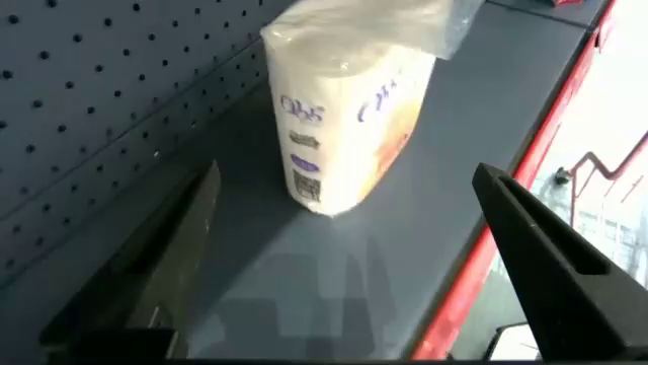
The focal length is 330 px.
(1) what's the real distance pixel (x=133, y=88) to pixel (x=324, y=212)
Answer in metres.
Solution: 0.220 metres
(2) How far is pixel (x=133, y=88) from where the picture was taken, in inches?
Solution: 12.6 inches
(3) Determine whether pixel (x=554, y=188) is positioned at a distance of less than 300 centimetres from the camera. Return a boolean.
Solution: true
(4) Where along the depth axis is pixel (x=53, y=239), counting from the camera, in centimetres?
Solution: 31.6 centimetres
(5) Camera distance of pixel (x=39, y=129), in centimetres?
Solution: 27.6 centimetres
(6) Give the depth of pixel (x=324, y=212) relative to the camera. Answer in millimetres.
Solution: 300 millimetres
